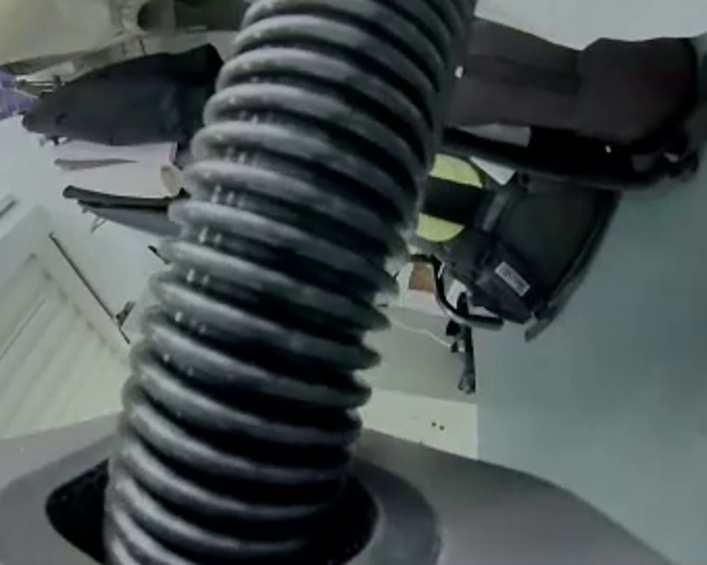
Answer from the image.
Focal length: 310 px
Camera distance of the surface at (484,338)?
1: 96.3 cm
2: 46.2 cm
1

Report the point-to-point distance between the surface at (484,338) and the surface at (76,413).
1: 188.3 cm
2: 331.5 cm
3: 583.5 cm
2

From this vantage point, how far off is the surface at (424,232)?
1: 26.3 cm
2: 17.7 cm
3: 39.1 cm
4: 58.1 cm
4

From this vantage point, how far off is the surface at (76,413)?
1: 208.4 cm
2: 132.4 cm
3: 328.0 cm
4: 84.1 cm
1

